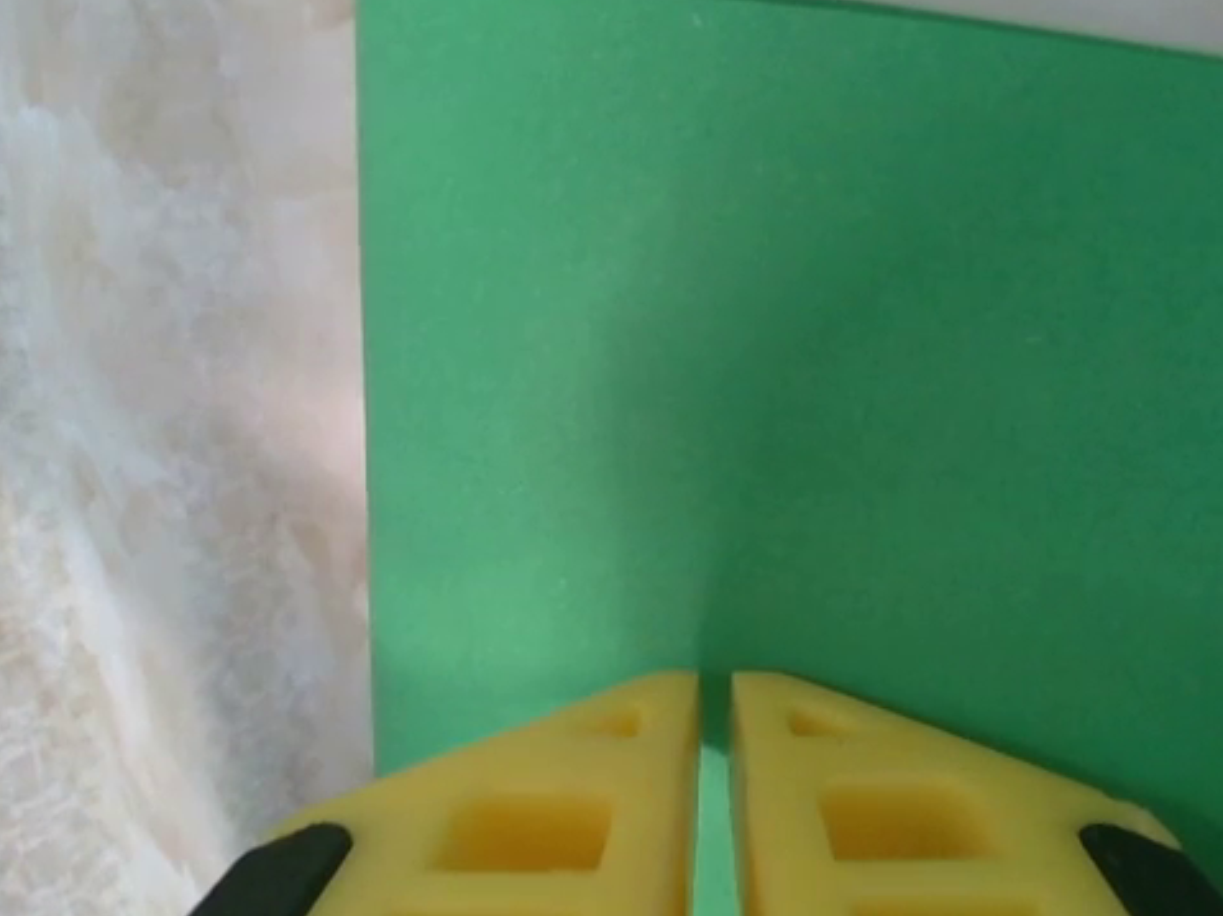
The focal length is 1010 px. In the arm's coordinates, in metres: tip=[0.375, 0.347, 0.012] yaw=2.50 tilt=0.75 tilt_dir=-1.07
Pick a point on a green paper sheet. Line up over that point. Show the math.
Green paper sheet: at (1052, 392)
Spot straight below the gripper: (734, 710)
Error right in the image ≈ 0.029 m
Error up in the image ≈ 0.034 m
Image right, in the arm's axes = (cos(yaw), sin(yaw)) = (cos(2.50), sin(2.50)) = (-0.801, 0.598)
Image up, in the arm's axes = (-sin(yaw), cos(yaw)) = (-0.598, -0.801)
Move = error right × image right + error up × image up = 0.029 × (-0.801, 0.598) + 0.034 × (-0.598, -0.801) = (-0.044, -0.010) m
Target = tip + move = (0.375, 0.347) + (-0.044, -0.010) = (0.331, 0.337) m
Distance to move = √((-0.044)² + (-0.010)²) = 0.045 m
Already lined up (within 0.02 m)? 0.045 ≥ 0.02, so no
